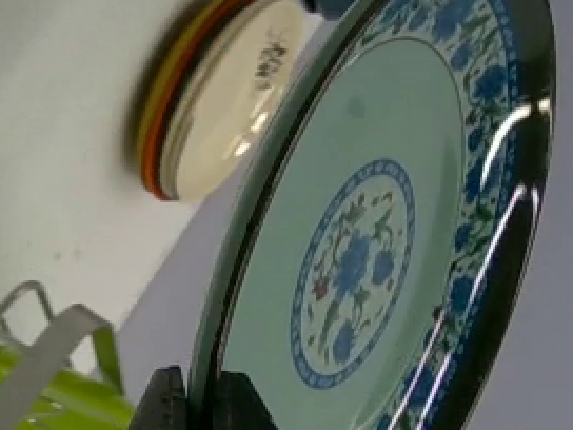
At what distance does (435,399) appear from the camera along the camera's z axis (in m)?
0.235

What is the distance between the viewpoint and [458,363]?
0.785 feet

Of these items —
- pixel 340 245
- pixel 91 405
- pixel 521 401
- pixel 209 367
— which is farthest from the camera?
pixel 521 401

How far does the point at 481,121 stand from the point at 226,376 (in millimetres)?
113

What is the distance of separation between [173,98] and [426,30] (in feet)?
1.107

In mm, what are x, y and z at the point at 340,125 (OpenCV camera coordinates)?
(10, -18, 169)

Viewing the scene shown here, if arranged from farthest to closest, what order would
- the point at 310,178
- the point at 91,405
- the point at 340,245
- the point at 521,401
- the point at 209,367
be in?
the point at 521,401, the point at 91,405, the point at 340,245, the point at 310,178, the point at 209,367

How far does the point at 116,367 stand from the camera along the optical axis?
1.155ft

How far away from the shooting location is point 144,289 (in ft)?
2.371

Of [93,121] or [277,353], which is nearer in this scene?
[277,353]

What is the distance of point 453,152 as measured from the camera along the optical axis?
0.214m

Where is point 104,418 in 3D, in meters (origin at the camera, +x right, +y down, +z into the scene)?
(-0.080, 0.089, 0.352)

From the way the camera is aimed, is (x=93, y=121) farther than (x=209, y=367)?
Yes

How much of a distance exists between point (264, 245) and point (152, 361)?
575mm

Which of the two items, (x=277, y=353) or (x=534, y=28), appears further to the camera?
(x=534, y=28)

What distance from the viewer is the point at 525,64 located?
8.53 inches

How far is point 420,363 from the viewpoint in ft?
0.756

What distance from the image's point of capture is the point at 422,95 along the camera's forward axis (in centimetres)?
19.2

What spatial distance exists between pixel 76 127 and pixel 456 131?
0.958 ft

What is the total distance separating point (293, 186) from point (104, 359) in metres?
0.211

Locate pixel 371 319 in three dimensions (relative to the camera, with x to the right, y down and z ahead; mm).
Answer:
(21, 26, 209)

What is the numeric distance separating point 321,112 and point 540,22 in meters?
0.081

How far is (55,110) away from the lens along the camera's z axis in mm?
426
